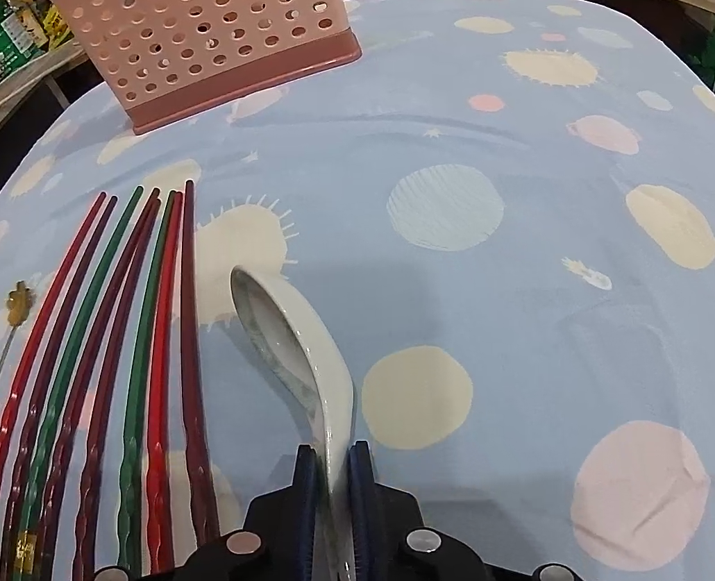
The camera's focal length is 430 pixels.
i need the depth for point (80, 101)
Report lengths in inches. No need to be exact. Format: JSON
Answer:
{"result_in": 17}
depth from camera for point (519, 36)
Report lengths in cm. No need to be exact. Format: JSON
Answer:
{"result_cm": 27}
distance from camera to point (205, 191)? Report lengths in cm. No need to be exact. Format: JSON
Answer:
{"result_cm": 21}
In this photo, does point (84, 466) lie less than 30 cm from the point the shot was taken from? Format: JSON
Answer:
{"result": true}
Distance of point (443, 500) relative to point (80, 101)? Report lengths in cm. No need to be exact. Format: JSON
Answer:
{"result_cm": 58}
